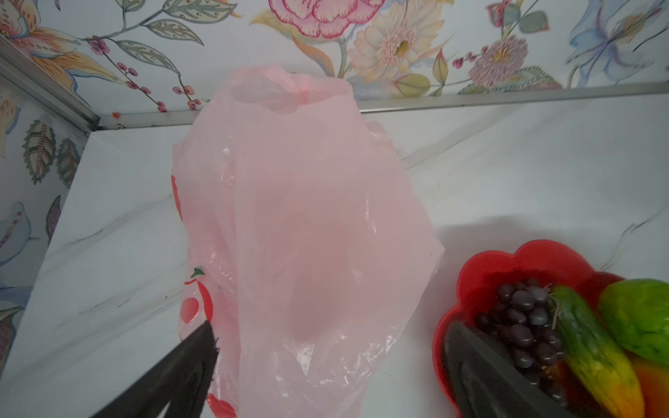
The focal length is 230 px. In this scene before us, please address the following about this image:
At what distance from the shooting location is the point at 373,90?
0.43m

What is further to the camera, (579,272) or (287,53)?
(287,53)

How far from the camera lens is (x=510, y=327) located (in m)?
0.24

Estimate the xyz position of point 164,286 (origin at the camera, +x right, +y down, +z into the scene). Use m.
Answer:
(-0.216, 0.101, 0.304)

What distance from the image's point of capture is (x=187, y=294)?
0.783ft

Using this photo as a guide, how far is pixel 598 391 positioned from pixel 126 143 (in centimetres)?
67.3

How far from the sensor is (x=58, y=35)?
1.014ft

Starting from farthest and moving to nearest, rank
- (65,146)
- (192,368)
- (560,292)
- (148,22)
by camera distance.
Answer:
(65,146)
(148,22)
(560,292)
(192,368)

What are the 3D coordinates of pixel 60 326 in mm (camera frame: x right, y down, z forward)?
(-333, 143, 288)

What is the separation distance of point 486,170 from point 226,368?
420 millimetres

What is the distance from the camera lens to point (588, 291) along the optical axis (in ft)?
0.86

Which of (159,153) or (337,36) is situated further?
(159,153)

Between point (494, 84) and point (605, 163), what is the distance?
8.09 inches

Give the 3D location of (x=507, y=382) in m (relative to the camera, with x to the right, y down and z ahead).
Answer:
(0.047, 0.045, 0.062)

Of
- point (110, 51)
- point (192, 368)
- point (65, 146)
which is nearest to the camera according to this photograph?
point (192, 368)

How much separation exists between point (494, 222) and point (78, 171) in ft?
2.07

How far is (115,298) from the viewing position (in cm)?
29.9

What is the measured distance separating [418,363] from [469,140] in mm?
316

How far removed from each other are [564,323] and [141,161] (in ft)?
1.94

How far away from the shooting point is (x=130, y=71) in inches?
14.21

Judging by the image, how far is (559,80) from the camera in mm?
439

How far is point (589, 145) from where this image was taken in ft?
1.23

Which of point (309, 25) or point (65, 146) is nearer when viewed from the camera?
point (309, 25)
